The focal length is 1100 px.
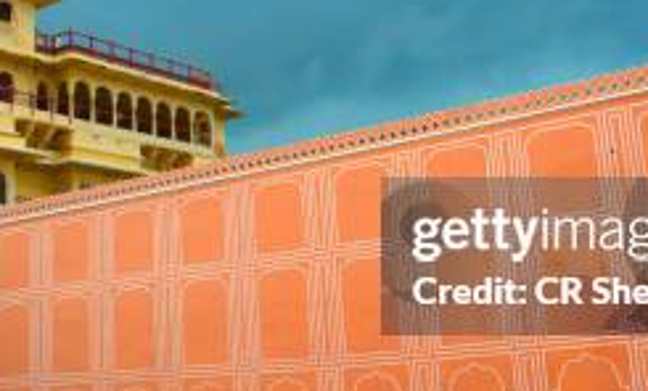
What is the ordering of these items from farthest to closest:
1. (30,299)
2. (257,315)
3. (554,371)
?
(30,299) > (257,315) > (554,371)

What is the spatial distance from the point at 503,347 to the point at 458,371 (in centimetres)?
68

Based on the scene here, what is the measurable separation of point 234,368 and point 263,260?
1.63m

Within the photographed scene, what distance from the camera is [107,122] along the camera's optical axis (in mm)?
34768

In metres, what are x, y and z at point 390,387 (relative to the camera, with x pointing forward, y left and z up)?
(14.81, -0.84, -2.49)

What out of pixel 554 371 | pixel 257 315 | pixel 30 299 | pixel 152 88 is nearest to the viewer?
pixel 554 371

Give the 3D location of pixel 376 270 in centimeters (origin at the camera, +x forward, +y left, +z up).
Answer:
(1507, -70, -100)

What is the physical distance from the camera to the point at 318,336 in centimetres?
1552

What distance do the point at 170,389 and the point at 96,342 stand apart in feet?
6.09

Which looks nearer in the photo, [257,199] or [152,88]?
[257,199]

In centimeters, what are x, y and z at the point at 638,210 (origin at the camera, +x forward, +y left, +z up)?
(1338, -370, -15)

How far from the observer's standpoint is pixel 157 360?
17.1 meters

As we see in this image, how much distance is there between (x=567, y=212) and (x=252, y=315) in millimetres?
4900

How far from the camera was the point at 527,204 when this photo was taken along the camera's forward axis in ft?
46.4

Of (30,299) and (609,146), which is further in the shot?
(30,299)

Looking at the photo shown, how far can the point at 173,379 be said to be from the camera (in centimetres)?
1691

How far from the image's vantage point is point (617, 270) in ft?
44.1

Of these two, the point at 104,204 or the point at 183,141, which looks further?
the point at 183,141

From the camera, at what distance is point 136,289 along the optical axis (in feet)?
57.9

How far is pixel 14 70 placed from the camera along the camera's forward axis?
31567 millimetres

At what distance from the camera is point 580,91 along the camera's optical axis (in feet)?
45.8

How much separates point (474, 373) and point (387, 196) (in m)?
2.61

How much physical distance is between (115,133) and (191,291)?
17.4 meters
